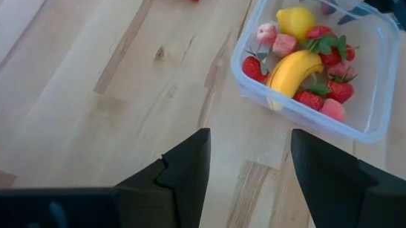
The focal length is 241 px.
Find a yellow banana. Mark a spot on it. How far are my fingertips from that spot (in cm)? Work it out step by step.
Where the fingertips would meet: pixel (251, 138), depth ≈ 11.0 cm
Yellow banana: pixel (291, 72), depth ≈ 27.3 cm
Ahead = object depth - fingertip depth = 27.3 - 11.0 = 16.3 cm
Right of the fingertips ≈ 6.1 cm
Down from the fingertips ≈ -4.7 cm
Straight-line distance = √(ahead² + right² + down²) = √(16.3² + 6.1² + (-4.7)²) = 18.0 cm
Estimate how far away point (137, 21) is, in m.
0.29
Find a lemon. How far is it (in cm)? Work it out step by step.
Location: (298, 17)
Edges: (277, 11), (310, 28)
Size in pixels = √((310 - 277)² + (28 - 11)²) = 37 px
Physical size ≈ 4.6 cm
Distance = focal length · physical size / size in pixels = 241 · 4.6 / 37 = 30.0 cm
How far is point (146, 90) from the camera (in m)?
0.27
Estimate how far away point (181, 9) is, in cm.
31.0
